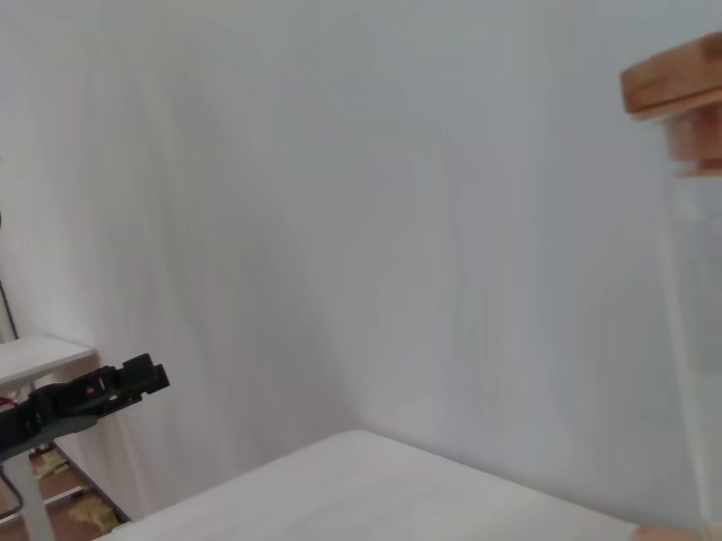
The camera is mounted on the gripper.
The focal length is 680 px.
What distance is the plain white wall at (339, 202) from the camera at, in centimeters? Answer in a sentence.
Looking through the camera, the plain white wall at (339, 202) is about 72.9 centimeters away.

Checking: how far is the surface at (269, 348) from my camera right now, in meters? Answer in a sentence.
Looking through the camera, the surface at (269, 348) is about 0.959 meters away.

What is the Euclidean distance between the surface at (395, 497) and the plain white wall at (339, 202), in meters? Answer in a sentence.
The Euclidean distance from the surface at (395, 497) to the plain white wall at (339, 202) measures 0.304 meters.

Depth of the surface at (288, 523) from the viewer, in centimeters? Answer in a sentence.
The surface at (288, 523) lies at roughly 61.7 centimeters from the camera.

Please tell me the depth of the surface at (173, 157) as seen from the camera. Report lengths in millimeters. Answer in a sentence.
The distance between the lens and the surface at (173, 157) is 1053 millimeters.

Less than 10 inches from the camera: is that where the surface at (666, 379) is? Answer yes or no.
No.

